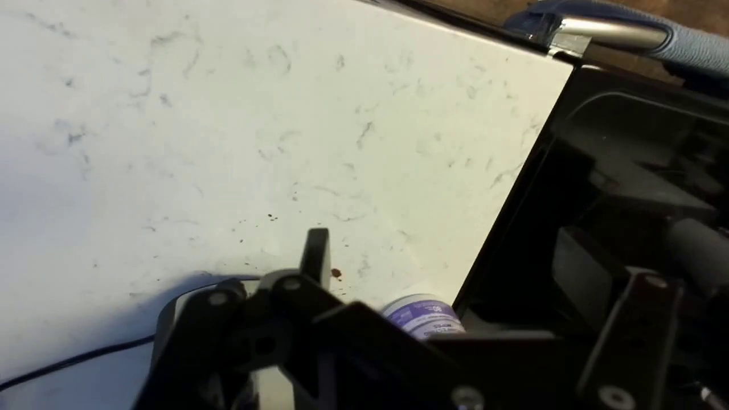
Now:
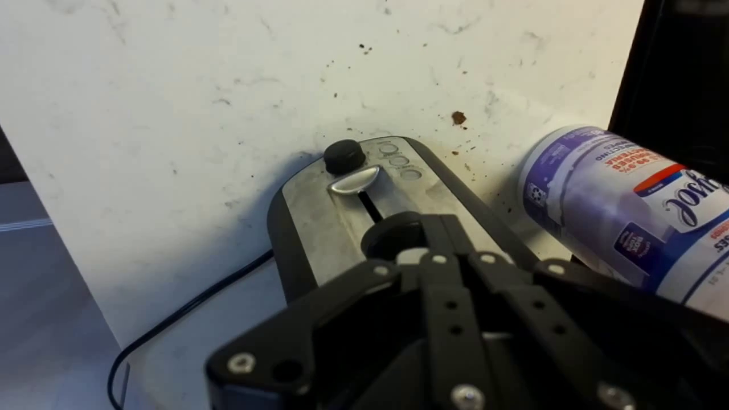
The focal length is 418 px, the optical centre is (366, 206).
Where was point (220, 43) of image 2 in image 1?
[160, 193]
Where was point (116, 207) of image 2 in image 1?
[36, 280]
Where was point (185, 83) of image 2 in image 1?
[124, 211]
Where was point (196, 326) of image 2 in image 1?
[72, 376]
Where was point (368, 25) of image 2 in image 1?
[278, 204]
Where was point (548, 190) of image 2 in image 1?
hidden
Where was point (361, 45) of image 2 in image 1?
[269, 215]
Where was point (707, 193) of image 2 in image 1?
hidden
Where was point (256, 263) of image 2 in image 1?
[141, 340]
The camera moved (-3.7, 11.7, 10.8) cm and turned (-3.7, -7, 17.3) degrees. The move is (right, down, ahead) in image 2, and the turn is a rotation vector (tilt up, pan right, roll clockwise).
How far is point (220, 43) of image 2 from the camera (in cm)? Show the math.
Same point in image 1: (160, 193)
Lens distortion: small
Without the rotation = (160, 193) rotated by (3.7, 7, -17.3) degrees = (221, 219)
Disparity in y = 219 - 43 = 176 px
Pixels from centre = 219 - 206 = 13 px
Depth = (focal length * move down - pixels from centre * move ahead) / disparity = (418 * 11.7 - 13 * 10.8) / 176 = (4890.6 - 140.4) / 176 = 4750.2 / 176 = 27.0 cm
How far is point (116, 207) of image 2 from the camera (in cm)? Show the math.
Same point in image 1: (36, 280)
Lens distortion: small
Without the rotation = (36, 280) rotated by (3.7, 7, -17.3) degrees = (144, 327)
Disparity in y = 327 - 207 = 120 px
Pixels from centre = 327 - 206 = 121 px
Depth = (focal length * move down - pixels from centre * move ahead) / disparity = (418 * 11.7 - 121 * 10.8) / 120 = (4890.6 - 1306.8) / 120 = 3583.8 / 120 = 29.9 cm
